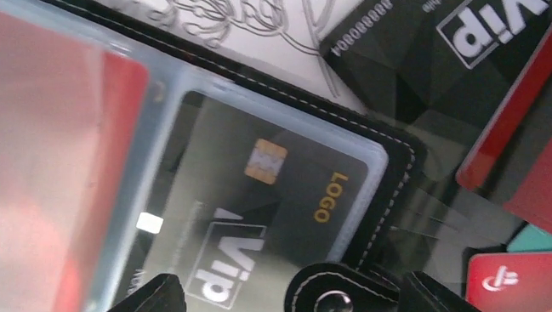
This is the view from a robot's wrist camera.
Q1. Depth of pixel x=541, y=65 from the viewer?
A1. Approximately 98 millimeters

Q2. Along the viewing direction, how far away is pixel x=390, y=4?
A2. Approximately 97 millimeters

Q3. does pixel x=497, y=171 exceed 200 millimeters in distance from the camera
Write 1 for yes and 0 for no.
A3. 0

